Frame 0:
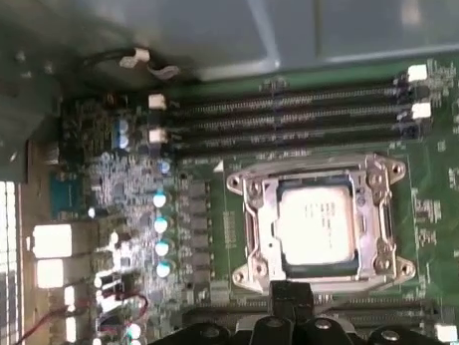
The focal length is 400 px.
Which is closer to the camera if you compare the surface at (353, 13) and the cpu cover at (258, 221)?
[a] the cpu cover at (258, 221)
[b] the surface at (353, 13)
[b]
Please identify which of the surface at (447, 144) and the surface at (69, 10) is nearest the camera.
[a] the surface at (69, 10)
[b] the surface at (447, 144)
[a]
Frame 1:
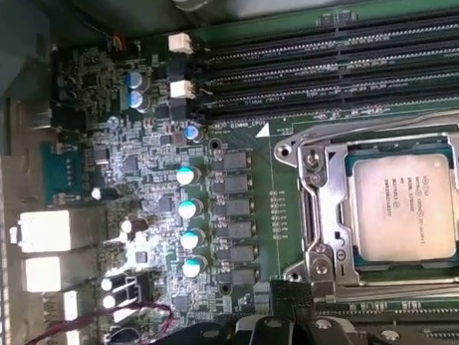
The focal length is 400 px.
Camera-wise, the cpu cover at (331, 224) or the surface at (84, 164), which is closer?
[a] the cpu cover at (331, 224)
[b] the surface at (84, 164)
[a]
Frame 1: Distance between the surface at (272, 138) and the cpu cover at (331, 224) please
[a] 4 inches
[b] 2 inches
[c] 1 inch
[b]
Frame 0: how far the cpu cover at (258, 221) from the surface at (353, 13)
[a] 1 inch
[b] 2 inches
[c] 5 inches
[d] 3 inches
[c]
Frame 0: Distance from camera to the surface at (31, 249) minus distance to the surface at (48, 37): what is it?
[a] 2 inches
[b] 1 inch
[a]
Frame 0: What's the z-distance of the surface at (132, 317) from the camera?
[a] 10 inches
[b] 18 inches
[a]
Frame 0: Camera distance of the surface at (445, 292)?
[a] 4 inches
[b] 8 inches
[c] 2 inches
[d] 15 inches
[b]
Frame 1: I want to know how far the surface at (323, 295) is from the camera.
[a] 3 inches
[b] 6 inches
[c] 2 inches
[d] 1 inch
[b]
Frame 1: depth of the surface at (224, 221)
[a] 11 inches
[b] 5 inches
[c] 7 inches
[c]
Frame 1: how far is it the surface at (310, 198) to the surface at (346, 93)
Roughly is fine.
2 inches.
